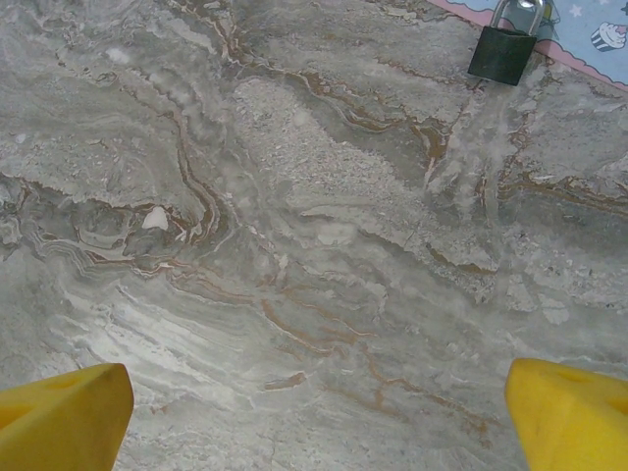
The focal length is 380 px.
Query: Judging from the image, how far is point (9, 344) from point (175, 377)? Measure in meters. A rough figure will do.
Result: Around 0.14 m
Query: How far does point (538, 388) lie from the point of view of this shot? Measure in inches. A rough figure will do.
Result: Around 3 in
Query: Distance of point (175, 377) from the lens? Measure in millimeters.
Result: Around 234 mm
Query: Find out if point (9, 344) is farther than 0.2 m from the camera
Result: Yep
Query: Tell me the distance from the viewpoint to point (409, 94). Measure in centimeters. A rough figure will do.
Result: Around 26 cm
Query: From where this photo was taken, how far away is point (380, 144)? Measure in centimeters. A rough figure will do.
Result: Around 25 cm
